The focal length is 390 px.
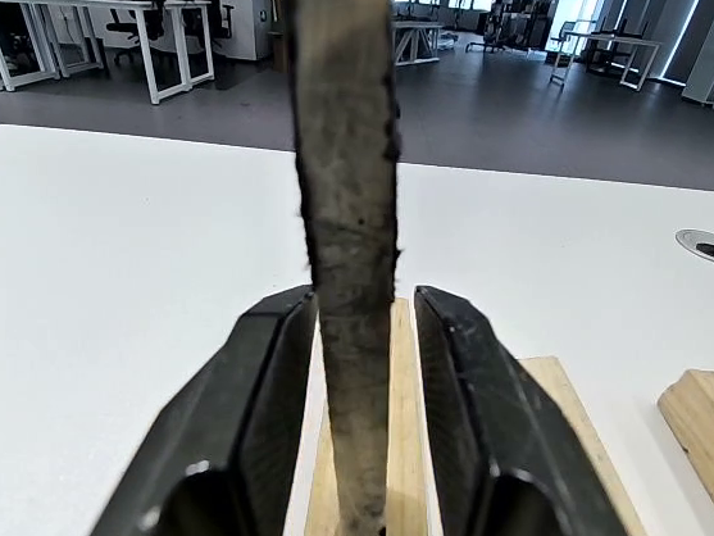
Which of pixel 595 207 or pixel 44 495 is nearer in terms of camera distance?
pixel 44 495

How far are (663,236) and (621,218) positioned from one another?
1.43 inches

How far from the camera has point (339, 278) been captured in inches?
2.48

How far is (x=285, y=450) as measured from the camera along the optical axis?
0.242 ft

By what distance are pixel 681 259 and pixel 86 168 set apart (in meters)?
0.499

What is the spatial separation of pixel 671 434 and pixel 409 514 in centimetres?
13.2

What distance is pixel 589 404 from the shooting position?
0.176 metres

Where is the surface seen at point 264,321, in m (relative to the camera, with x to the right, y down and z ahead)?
(-0.018, 0.011, 0.078)

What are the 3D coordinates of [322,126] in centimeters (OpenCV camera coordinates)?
(-0.4, -1.7, 4.9)

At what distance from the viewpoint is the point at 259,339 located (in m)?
0.074

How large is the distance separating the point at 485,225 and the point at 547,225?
57mm

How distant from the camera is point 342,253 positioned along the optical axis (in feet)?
0.199

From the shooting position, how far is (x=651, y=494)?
0.142 meters

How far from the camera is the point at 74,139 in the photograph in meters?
0.412

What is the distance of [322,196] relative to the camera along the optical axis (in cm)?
5.5

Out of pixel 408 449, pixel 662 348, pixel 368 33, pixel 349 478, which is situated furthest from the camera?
pixel 662 348

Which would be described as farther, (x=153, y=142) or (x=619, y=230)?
(x=153, y=142)
